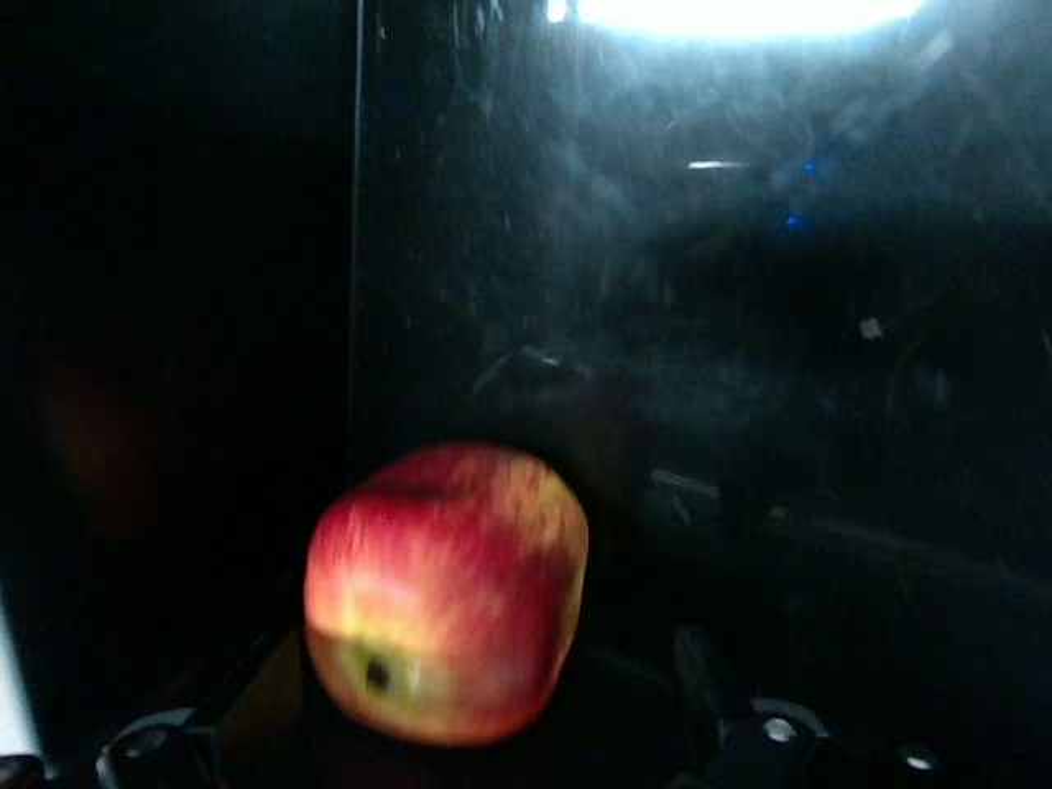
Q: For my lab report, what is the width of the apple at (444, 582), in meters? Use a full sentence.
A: The real-world width of the apple at (444, 582) is close to 0.065 meters.
